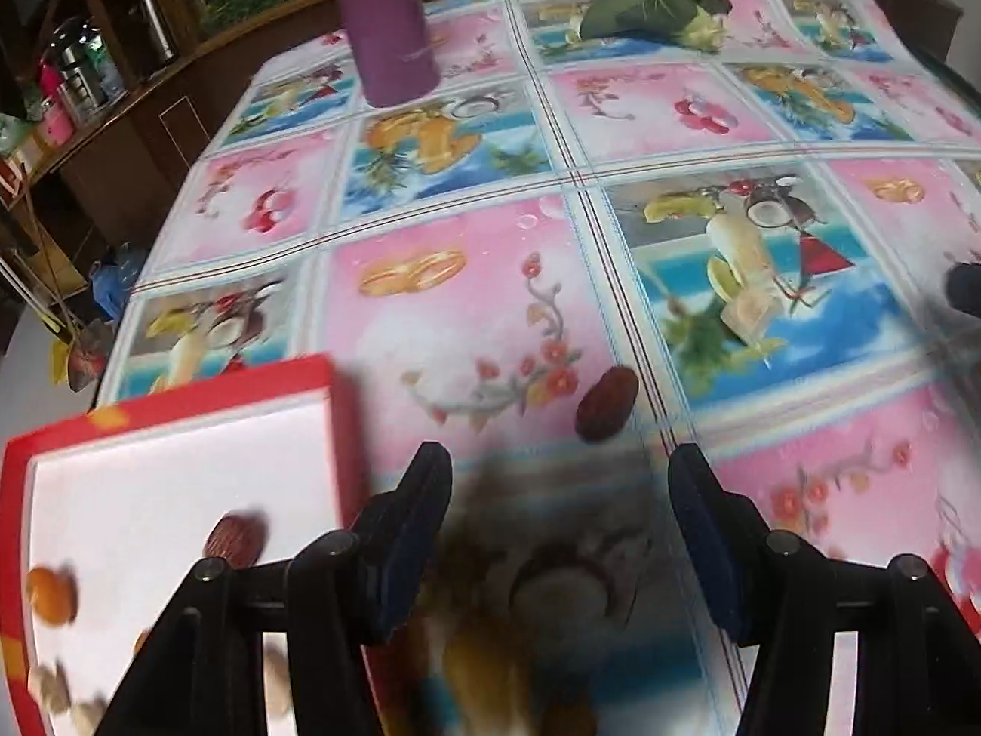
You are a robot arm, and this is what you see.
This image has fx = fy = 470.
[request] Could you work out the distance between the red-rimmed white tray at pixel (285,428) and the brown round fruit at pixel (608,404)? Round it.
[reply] 0.13 m
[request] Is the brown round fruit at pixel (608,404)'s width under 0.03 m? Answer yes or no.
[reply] yes
